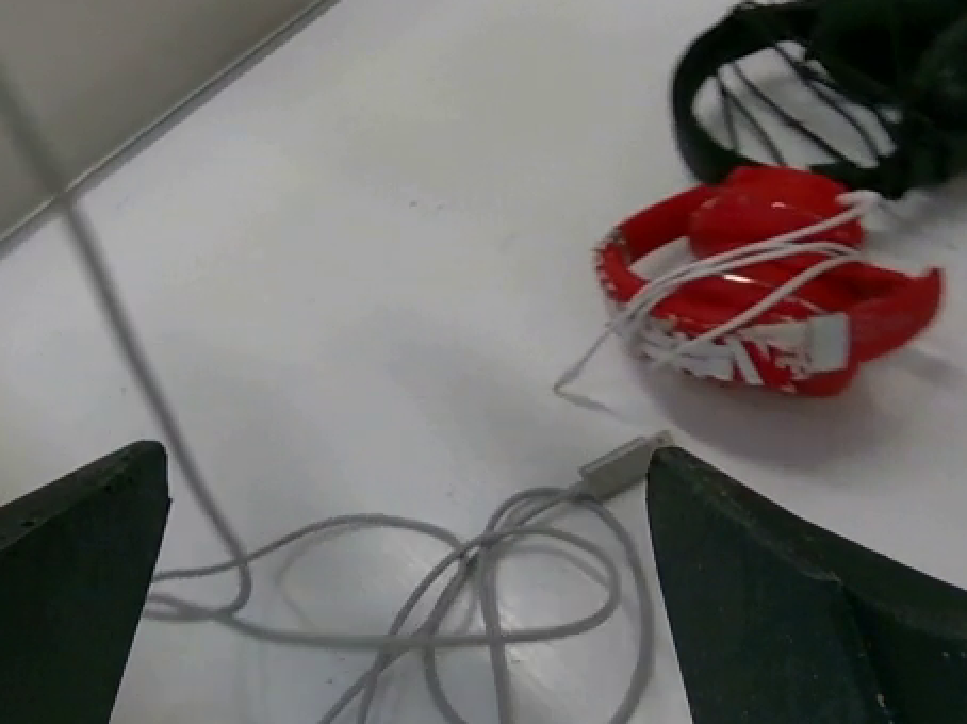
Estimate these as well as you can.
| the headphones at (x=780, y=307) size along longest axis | 15.5 centimeters |
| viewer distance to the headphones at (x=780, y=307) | 34.1 centimeters |
